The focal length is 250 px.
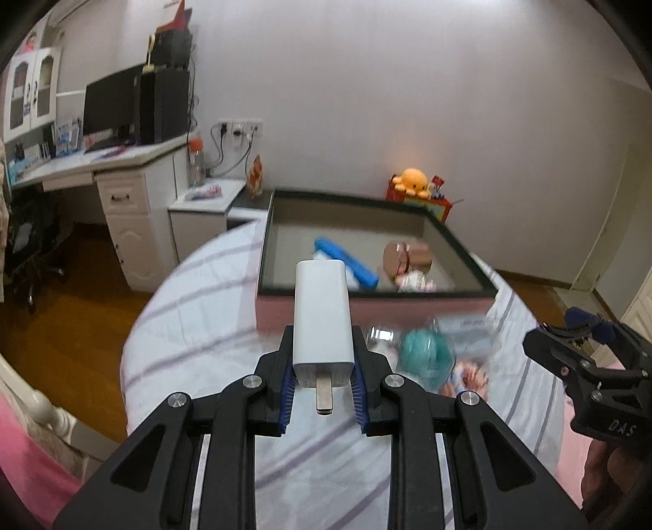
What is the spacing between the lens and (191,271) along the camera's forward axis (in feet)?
0.935

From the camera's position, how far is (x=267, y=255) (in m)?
0.273

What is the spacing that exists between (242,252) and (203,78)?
126.0 cm

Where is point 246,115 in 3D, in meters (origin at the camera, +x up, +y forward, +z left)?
(0.800, 1.097, 0.381)

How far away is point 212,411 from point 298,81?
4.453 ft

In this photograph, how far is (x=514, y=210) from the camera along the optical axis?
4.603ft

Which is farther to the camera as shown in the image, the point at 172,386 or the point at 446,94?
the point at 446,94

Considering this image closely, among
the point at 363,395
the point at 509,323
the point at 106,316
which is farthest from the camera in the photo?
the point at 106,316

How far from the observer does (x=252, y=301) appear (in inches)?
10.46

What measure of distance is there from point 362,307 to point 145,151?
1034 mm

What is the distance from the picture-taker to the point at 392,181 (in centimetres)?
126.7

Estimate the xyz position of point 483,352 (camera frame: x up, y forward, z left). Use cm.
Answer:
(-9.1, 22.0, -17.8)

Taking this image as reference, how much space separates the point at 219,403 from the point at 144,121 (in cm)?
124.4

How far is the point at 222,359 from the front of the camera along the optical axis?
202 millimetres

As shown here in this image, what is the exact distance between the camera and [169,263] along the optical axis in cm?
109.0

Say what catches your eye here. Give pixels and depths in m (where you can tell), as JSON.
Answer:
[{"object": "white power adapter", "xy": [322, 316], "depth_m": 0.100}, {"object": "clear case", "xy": [468, 334]}]

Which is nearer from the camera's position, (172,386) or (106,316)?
(172,386)

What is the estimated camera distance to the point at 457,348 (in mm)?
215
